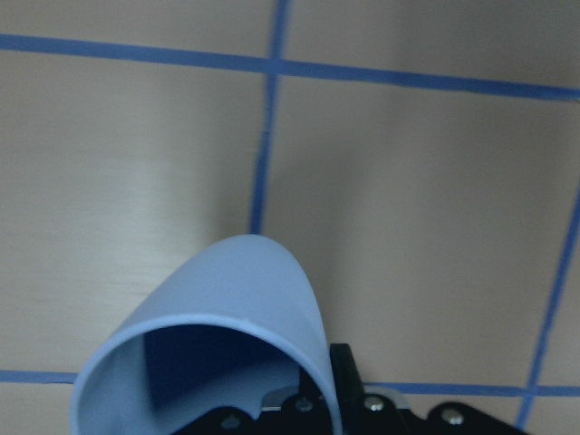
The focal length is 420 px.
Pixel 5,58 appears at a camera distance of 29 cm.
Pixel 208,43 appears at a camera distance of 29 cm.
The camera is separated from pixel 533,92 by 31 cm.
The front-to-back separation from pixel 57,112 back to pixel 417,315 is 6 cm.
Seen from the camera, pixel 453,294 lies at a depth of 35 cm.
The estimated depth of pixel 83,140 from the camera is 30 cm.
From pixel 533,92 to pixel 417,315 it is 19 cm.
Taking depth into account, pixel 57,112 and pixel 208,43 are 12 cm apart.
